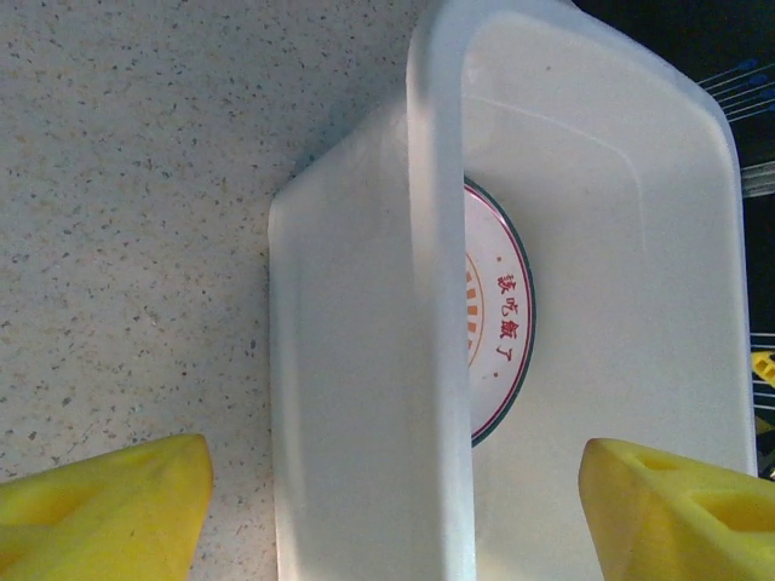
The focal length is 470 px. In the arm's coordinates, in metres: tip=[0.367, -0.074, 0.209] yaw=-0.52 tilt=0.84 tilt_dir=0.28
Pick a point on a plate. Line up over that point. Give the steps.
Plate: pixel (498, 326)
Spot straight below the gripper: (169, 380)
Offset right in the image: about 0.207 m
Offset up in the image: about 0.030 m
Image right, in the arm's axes = (cos(yaw), sin(yaw)) = (cos(-0.52), sin(-0.52)) = (0.868, -0.497)
Image up, in the arm's axes = (-sin(yaw), cos(yaw)) = (0.497, 0.868)
Move = offset right * image right + offset up * image up = 0.207 * (0.868, -0.497) + 0.030 * (0.497, 0.868) = (0.195, -0.077) m
New position = tip + move = (0.367, -0.074) + (0.195, -0.077) = (0.562, -0.151) m
Length of the move = sqrt(0.195^2 + (-0.077)^2) = 0.210 m
Lined up already (within 0.02 m)? 0.210 >= 0.02, so no
